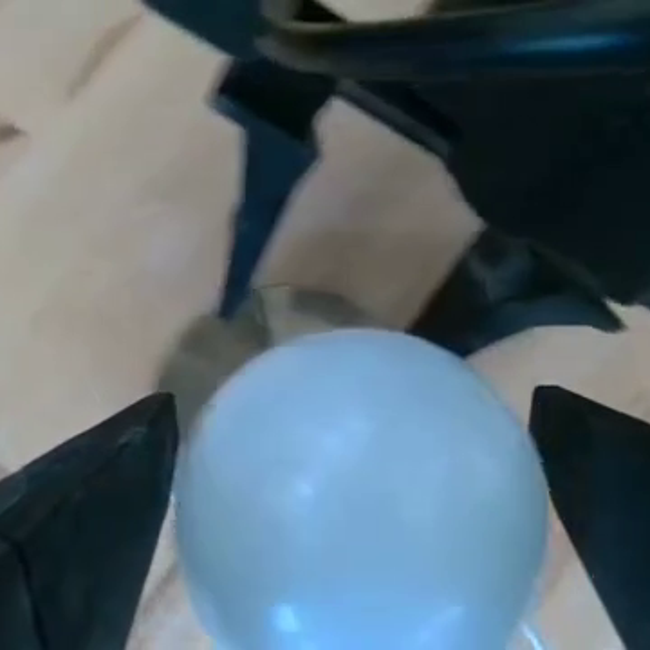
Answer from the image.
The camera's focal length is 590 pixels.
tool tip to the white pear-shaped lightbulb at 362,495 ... 1.6 cm
